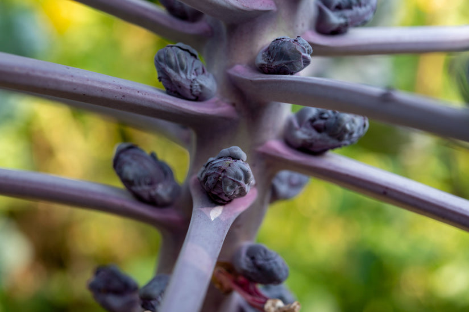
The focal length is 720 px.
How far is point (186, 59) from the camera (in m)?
0.26
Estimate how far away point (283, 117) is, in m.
0.28
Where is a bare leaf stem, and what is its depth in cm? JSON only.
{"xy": [200, 249], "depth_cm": 22.6}
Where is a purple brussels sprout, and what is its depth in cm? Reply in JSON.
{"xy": [323, 129], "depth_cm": 27.0}
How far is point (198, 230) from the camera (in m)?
0.23
